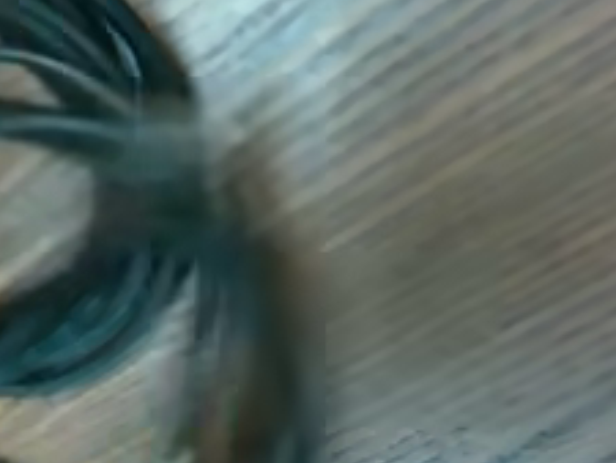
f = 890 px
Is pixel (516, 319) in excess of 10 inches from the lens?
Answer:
No
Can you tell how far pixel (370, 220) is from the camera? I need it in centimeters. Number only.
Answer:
16.9
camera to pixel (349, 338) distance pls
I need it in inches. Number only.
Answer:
6.8
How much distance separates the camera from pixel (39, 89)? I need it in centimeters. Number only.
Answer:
16.7
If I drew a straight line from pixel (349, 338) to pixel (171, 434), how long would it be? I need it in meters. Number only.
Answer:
0.041
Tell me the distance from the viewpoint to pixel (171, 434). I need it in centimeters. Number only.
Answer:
17.7
